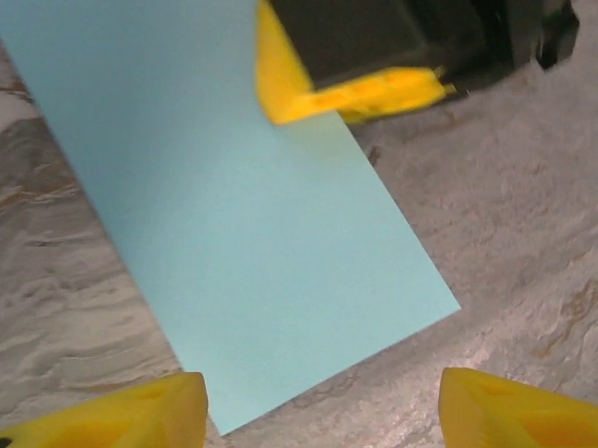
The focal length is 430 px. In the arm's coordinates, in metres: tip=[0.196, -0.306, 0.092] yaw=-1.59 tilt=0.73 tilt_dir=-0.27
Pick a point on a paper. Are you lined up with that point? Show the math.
Paper: at (279, 265)
Where the gripper would land if lowered vertically: (287, 377)
Gap right in the image ≈ -0.004 m
Gap up in the image ≈ 0.036 m
Image right, in the arm's axes = (cos(yaw), sin(yaw)) = (cos(-1.59), sin(-1.59)) = (-0.019, -1.000)
Image up, in the arm's axes = (-sin(yaw), cos(yaw)) = (1.000, -0.019)
Move = gap right * image right + gap up * image up = -0.004 * (-0.019, -1.000) + 0.036 * (1.000, -0.019) = (0.036, 0.003) m
Target = tip + move = (0.196, -0.306) + (0.036, 0.003) = (0.232, -0.303) m
Distance to move = sqrt(0.036^2 + 0.003^2) = 0.036 m
Lined up (within 0.02 m)? 0.036 >= 0.02, so no
